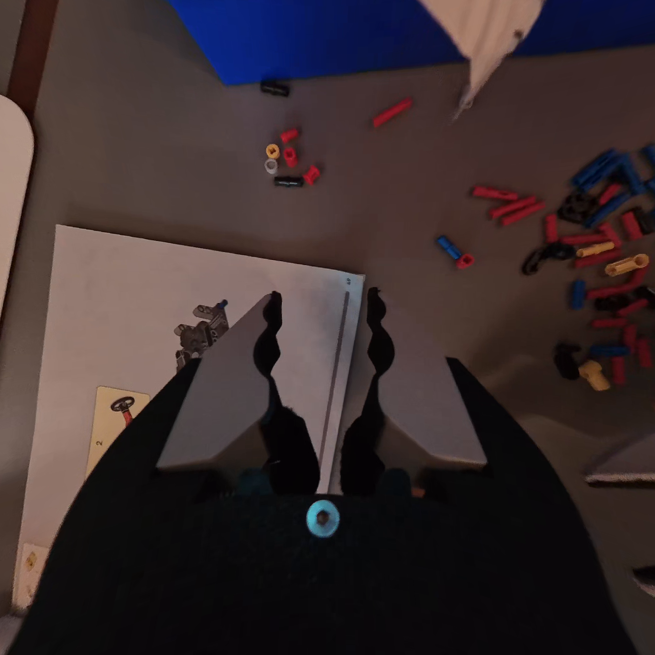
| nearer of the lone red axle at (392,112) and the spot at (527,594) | the spot at (527,594) |
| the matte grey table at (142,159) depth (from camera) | 6.6in |
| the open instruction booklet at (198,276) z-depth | 6.6in |
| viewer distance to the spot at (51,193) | 6.8in |
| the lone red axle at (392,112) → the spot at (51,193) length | 8.4in |
